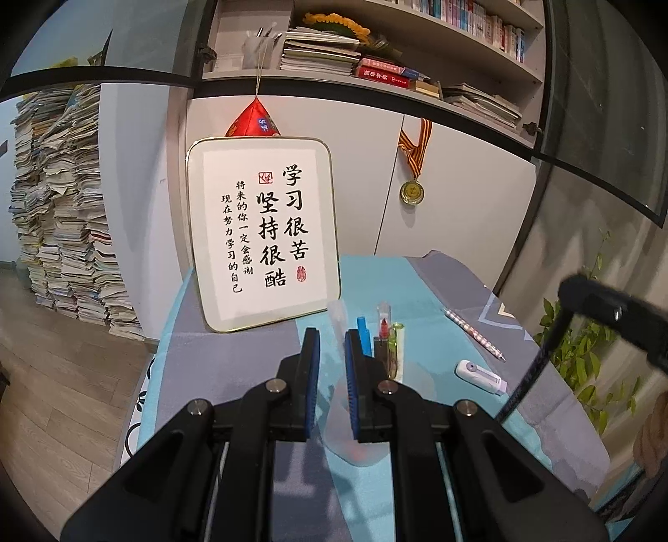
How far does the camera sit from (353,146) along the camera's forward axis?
55.2 cm

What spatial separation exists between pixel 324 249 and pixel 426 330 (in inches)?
7.55

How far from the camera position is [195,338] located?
277 mm

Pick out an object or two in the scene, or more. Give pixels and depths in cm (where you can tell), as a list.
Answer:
- green highlighter (397,341): 17.9 cm
- clear plastic pouch (340,417)
- white correction tape (479,373): 27.5 cm
- pink checked pencil (474,333): 35.0 cm
- blue pen (364,333)
- framed calligraphy sign (262,233): 30.5 cm

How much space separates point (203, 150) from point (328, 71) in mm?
443

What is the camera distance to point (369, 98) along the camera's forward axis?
1.658 ft

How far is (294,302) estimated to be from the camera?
337 millimetres

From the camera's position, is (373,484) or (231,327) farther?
(231,327)

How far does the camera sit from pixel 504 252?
0.790 metres

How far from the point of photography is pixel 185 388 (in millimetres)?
219

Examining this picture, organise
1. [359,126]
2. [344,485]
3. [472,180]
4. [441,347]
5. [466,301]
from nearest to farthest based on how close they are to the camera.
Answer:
1. [344,485]
2. [441,347]
3. [466,301]
4. [359,126]
5. [472,180]

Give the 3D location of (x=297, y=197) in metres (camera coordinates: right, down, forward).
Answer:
(-0.049, -0.096, 0.320)

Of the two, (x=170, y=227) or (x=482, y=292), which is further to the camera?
(x=170, y=227)

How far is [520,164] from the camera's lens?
60.6cm

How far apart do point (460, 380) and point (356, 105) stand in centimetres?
57.8

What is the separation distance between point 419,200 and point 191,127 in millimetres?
598

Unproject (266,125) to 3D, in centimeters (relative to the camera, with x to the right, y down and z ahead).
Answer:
(-13.6, -29.3, 43.9)

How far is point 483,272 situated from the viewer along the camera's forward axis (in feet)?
2.708
